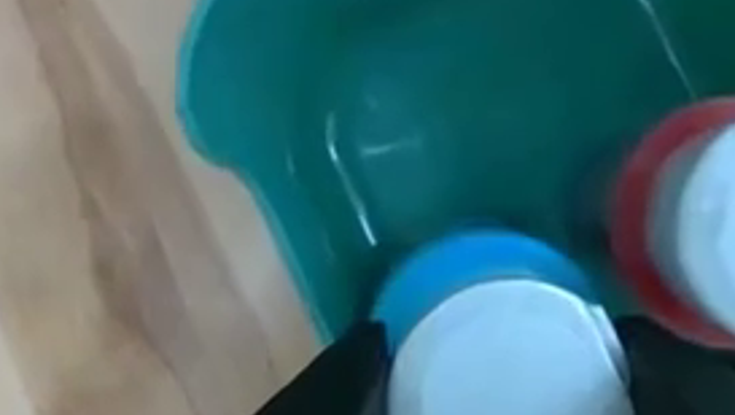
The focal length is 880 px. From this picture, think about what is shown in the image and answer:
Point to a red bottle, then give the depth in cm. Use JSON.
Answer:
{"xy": [669, 254], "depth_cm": 9.9}

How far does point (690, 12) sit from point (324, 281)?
9.5cm

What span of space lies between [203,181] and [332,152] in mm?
31

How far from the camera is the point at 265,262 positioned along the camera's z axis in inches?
7.92

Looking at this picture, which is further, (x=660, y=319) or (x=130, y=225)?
(x=130, y=225)

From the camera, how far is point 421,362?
0.095 metres

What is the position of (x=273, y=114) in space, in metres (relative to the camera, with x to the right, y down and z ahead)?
(-0.018, -0.018, 0.170)

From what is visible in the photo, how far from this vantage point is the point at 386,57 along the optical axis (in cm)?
19.3

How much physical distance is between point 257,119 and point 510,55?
61 millimetres

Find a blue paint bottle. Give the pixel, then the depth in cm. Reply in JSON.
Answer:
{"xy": [467, 273], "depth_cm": 10.2}

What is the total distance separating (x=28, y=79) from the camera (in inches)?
8.20

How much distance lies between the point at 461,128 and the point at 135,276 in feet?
0.268

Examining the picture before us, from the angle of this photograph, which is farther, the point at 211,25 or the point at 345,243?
the point at 345,243

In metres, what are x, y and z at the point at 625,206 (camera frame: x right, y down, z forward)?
(0.037, 0.000, 0.121)

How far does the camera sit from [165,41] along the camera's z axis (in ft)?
0.669

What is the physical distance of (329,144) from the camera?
0.637 ft

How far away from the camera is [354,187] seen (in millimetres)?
196

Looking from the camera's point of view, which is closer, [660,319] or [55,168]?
[660,319]

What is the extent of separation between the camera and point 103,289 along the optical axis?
8.12 inches
